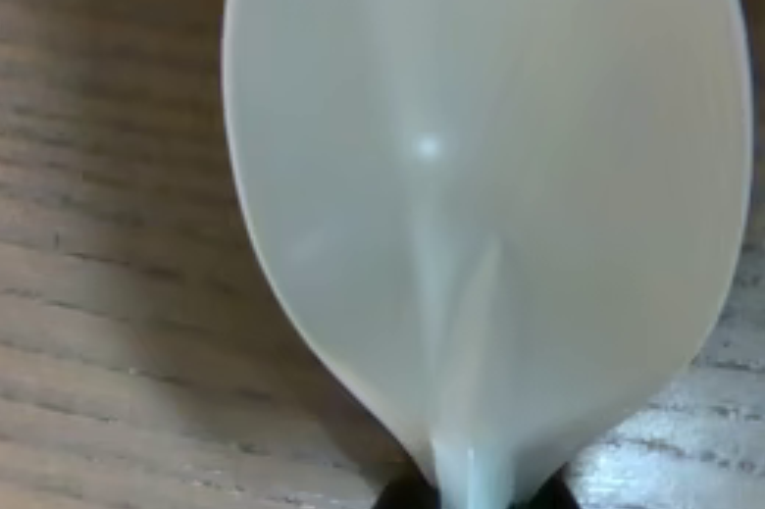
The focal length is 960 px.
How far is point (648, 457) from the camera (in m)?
0.094
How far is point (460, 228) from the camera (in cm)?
8.1
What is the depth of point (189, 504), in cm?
10.0
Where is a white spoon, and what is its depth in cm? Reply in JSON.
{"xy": [489, 104], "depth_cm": 7.6}
